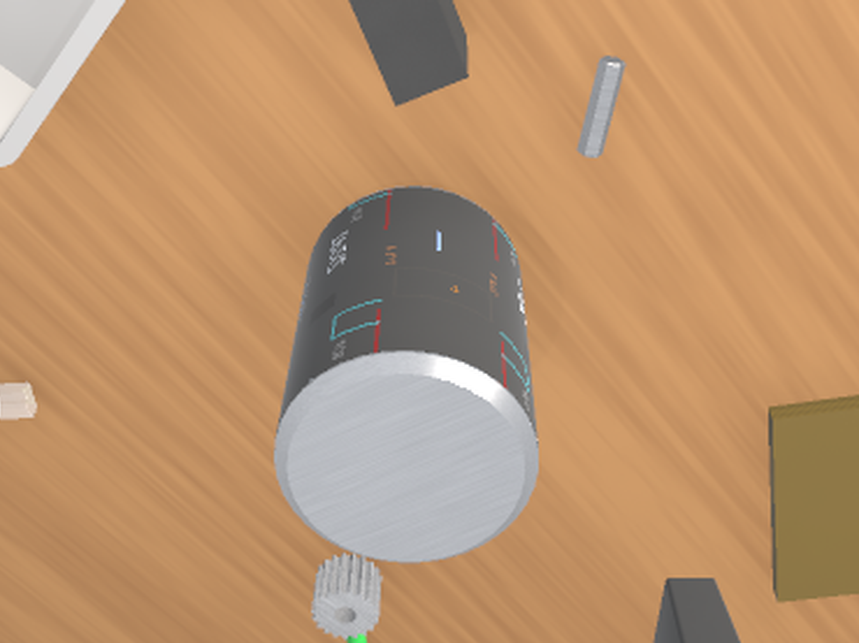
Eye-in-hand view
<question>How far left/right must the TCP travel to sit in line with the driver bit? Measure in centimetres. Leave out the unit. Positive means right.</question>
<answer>7.4</answer>
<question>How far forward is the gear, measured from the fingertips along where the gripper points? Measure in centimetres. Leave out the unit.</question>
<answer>25.4</answer>
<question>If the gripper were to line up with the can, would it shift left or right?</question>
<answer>right</answer>
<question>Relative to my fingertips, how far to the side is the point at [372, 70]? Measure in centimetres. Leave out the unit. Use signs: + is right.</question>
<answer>0.3</answer>
